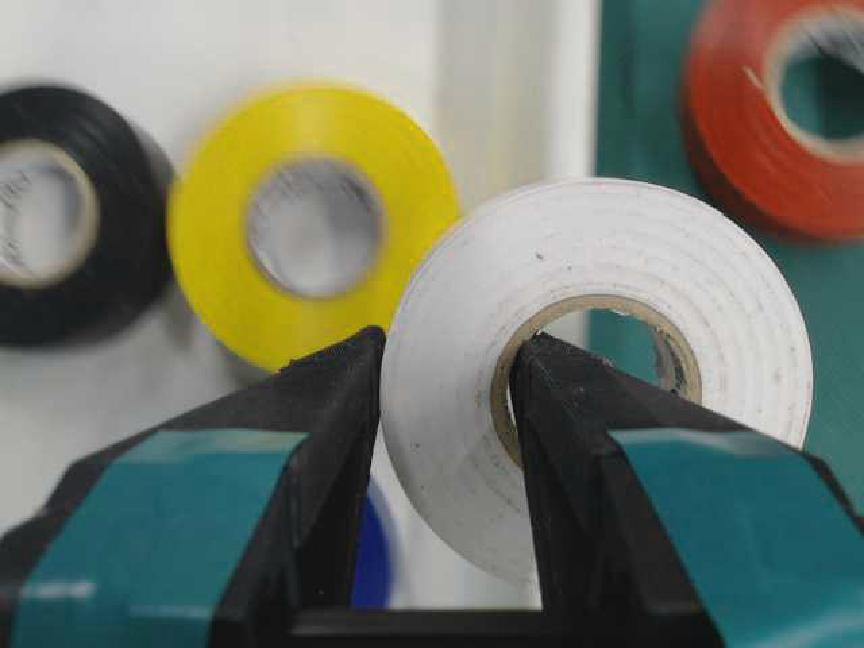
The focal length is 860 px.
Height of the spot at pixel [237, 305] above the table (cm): 2.1
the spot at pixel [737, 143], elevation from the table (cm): 1.7
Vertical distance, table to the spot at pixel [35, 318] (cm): 1.9
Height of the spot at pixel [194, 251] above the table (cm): 2.1
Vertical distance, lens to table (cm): 23.2
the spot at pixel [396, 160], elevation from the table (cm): 2.0
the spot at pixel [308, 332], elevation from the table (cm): 2.0
